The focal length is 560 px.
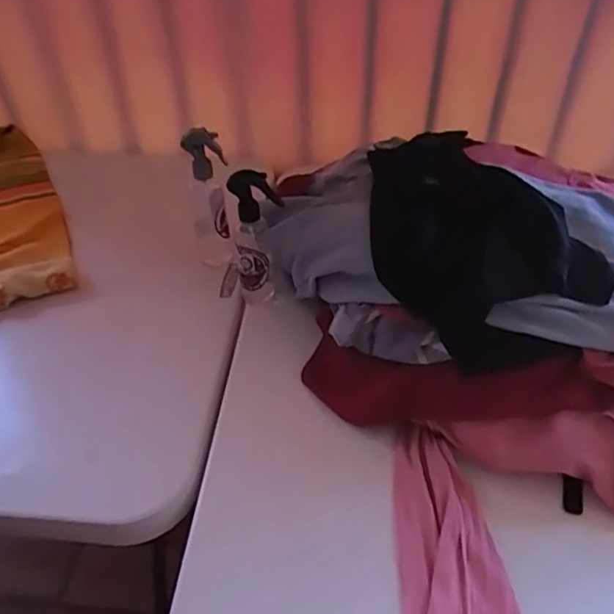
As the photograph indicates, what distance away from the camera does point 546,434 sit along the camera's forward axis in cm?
55.1

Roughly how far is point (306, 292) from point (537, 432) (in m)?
0.325

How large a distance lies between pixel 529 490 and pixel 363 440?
0.176 m

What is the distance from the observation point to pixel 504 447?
55.2 centimetres

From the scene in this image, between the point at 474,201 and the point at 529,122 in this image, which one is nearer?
the point at 474,201

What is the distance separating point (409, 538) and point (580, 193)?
0.440 meters

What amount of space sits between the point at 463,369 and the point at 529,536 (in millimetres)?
173

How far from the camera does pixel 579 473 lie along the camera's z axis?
21.62 inches

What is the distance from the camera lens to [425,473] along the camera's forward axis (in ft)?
1.889

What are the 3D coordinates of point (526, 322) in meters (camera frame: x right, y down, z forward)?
(0.218, 0.015, 0.553)

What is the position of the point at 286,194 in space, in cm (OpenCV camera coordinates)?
(-2.8, -15.7, 78.1)

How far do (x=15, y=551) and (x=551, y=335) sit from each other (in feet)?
3.733

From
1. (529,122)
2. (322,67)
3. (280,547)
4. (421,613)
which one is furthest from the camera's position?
(322,67)

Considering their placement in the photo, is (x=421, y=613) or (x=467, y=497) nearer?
(x=421, y=613)

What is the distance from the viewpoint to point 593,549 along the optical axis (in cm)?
54.1

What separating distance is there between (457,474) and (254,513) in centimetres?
21.2

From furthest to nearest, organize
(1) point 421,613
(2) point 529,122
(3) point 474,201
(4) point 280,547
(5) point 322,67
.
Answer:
(5) point 322,67 > (2) point 529,122 > (3) point 474,201 > (4) point 280,547 > (1) point 421,613

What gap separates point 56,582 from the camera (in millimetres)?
1165

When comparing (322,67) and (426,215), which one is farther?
(322,67)

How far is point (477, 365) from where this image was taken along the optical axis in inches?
22.65

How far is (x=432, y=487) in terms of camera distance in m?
0.561

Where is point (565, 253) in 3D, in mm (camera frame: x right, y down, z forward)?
(256, -54, 552)

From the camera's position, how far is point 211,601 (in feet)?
1.651
